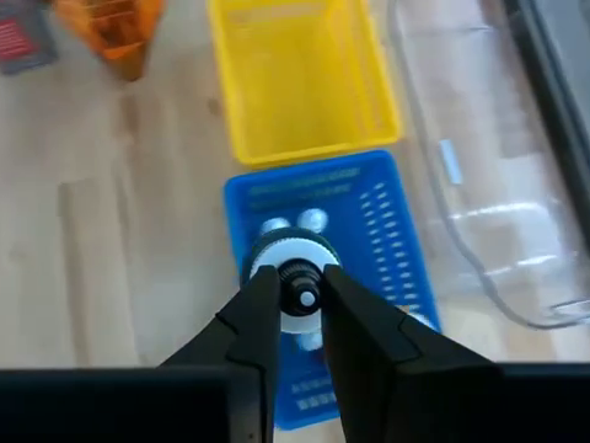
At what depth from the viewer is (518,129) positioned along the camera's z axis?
0.352m

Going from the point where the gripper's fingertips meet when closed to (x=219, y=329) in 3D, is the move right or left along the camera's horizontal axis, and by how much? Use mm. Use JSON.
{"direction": "left", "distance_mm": 17}

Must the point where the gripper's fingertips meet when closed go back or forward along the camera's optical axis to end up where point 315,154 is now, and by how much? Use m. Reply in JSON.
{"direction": "forward", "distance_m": 0.154}

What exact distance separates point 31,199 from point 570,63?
453mm

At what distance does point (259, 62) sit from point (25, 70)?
18.7 cm

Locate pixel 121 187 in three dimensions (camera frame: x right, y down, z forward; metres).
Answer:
(-0.132, -0.026, 0.296)

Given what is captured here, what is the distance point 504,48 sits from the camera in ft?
1.205

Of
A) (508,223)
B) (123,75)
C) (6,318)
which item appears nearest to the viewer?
(6,318)

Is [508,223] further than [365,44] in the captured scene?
Yes

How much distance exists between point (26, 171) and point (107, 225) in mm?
76

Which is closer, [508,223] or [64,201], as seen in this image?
[64,201]

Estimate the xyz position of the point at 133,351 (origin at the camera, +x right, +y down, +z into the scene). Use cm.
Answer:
(-11.4, 9.1, 27.4)

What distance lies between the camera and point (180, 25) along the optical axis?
32.9 cm

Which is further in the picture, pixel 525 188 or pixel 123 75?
pixel 525 188

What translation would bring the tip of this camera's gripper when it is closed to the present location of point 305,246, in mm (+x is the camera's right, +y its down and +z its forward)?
(-1, -11, 3)

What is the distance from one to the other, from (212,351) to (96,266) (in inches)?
10.09

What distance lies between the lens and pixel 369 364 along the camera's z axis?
70 mm

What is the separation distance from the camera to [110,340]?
0.273 m

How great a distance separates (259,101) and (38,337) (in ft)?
0.786

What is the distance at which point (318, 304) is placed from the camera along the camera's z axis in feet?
0.333

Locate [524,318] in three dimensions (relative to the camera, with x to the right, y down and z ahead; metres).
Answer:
(0.176, 0.074, 0.319)

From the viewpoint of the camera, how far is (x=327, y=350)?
97 millimetres

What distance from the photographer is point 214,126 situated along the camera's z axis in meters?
0.315

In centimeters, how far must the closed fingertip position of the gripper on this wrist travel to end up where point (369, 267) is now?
20.3

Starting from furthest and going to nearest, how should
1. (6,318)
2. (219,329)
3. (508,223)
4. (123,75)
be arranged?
1. (508,223)
2. (123,75)
3. (6,318)
4. (219,329)

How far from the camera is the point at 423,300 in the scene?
0.253 m

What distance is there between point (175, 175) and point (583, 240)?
13.02 inches
